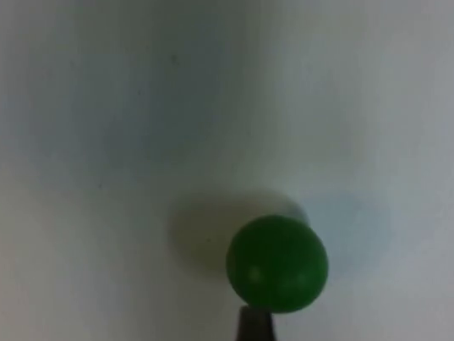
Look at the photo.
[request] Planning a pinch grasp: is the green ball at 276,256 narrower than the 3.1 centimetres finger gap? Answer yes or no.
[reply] No.
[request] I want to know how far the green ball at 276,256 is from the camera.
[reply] Looking through the camera, the green ball at 276,256 is about 8.6 inches away.
